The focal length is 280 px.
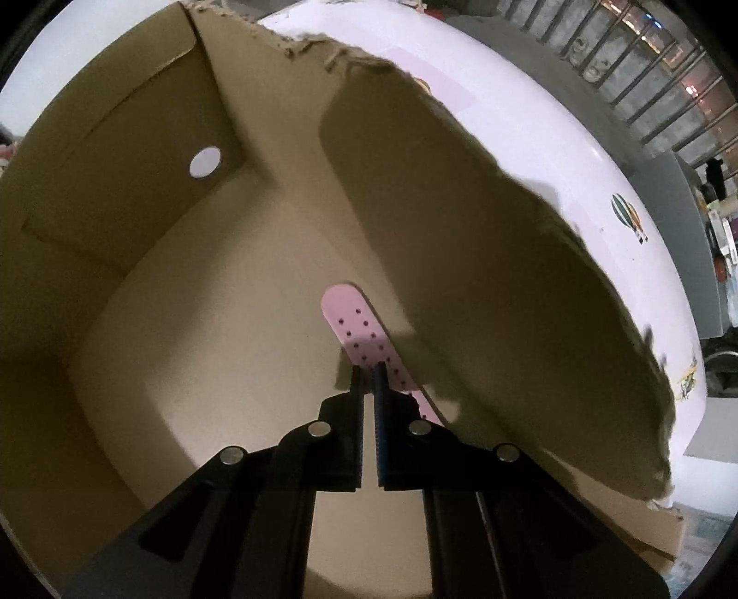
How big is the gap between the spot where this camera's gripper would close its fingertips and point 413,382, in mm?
33

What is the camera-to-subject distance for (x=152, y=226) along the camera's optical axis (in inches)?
5.73

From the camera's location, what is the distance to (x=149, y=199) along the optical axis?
0.414 feet

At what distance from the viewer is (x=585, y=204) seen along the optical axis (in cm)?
17.9

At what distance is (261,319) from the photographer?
0.16 m

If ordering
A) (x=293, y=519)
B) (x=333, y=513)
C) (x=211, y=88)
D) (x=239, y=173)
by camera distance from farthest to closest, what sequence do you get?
(x=239, y=173) > (x=333, y=513) > (x=211, y=88) > (x=293, y=519)

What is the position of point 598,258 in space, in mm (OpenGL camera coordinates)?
(191, 39, -173)

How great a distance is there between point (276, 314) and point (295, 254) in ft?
0.12

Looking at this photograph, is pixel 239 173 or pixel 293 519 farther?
pixel 239 173

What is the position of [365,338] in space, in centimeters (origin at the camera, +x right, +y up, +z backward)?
(0.0, -1.8, -15.4)

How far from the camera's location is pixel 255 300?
0.16 metres

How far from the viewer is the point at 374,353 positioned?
0.501ft

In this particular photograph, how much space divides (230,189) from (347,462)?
17.8 centimetres

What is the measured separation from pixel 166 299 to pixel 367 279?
0.13 meters

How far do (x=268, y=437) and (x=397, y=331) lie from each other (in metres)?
0.10

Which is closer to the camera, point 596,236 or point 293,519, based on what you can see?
point 293,519

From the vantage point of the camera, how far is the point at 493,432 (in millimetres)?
141

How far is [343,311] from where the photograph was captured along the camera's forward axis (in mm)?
156

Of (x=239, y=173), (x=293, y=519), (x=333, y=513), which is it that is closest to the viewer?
(x=293, y=519)

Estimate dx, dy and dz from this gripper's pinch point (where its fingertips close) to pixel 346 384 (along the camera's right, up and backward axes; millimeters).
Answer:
(-12, -7, -22)

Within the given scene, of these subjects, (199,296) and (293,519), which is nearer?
(293,519)

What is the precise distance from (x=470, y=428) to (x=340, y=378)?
0.08m

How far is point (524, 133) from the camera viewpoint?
0.19m

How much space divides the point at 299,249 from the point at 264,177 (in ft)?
0.19

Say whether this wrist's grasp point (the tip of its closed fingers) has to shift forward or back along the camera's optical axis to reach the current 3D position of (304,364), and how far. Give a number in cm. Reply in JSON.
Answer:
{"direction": "forward", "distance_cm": 2.4}

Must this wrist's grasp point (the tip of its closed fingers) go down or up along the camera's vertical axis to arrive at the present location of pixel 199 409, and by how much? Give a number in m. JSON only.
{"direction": "down", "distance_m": 0.029}

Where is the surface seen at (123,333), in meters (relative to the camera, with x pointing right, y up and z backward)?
(-0.176, -0.020, -0.149)
